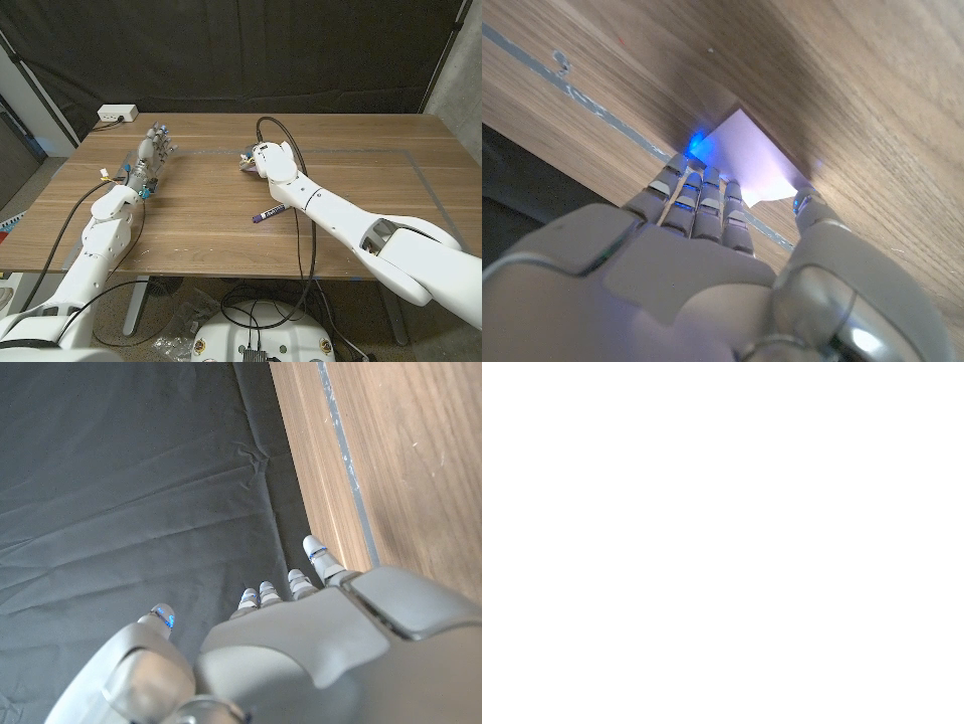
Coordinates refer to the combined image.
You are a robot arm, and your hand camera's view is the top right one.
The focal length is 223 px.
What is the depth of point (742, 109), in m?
0.127
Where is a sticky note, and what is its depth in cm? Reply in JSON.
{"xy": [748, 161], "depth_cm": 15.6}
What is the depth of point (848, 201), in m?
0.149
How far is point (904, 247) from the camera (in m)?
0.162
